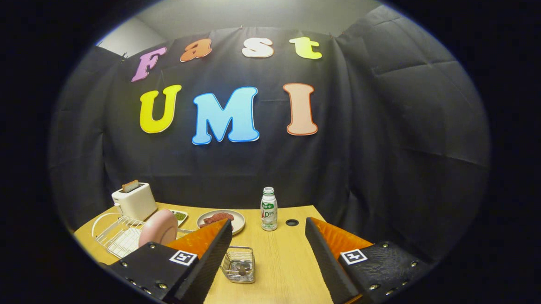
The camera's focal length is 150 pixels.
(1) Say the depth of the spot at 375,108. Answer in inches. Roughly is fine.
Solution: 23 inches, roughly.
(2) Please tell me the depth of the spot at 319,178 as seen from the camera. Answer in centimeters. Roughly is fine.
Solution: Looks like 75 centimeters.
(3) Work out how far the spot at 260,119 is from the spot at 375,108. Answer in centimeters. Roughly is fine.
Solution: Approximately 57 centimeters.
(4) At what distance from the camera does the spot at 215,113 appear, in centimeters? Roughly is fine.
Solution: Around 70 centimeters.
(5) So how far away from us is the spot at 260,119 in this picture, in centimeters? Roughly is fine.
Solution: It's about 70 centimeters away.
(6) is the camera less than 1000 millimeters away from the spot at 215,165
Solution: Yes.
